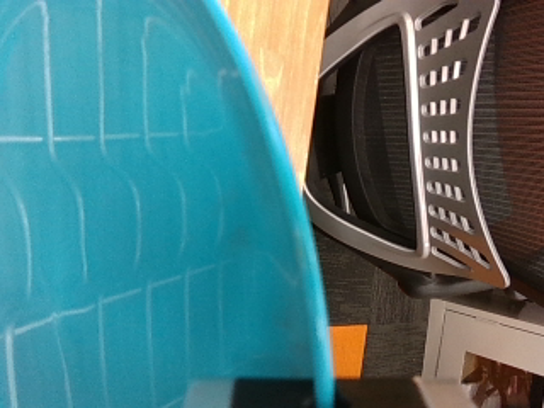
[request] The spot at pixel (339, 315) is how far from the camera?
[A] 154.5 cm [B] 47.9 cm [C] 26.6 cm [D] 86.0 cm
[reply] [A]
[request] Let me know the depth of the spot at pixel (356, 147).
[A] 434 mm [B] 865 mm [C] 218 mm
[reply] [B]
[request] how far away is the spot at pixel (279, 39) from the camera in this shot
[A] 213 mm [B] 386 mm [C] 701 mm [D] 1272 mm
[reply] [B]
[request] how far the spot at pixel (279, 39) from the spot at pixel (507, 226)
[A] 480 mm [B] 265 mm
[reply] [A]
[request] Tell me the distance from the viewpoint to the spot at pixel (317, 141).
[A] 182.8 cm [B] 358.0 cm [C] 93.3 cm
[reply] [C]
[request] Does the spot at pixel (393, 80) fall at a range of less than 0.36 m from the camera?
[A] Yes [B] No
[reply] [B]
